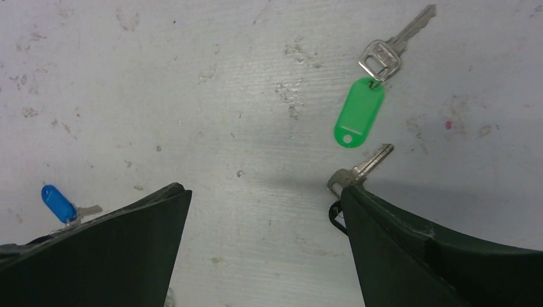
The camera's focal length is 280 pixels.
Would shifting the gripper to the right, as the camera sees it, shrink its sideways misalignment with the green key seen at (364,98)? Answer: yes
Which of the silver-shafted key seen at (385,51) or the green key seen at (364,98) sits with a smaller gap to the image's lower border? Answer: the green key
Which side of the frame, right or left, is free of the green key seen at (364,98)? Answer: left
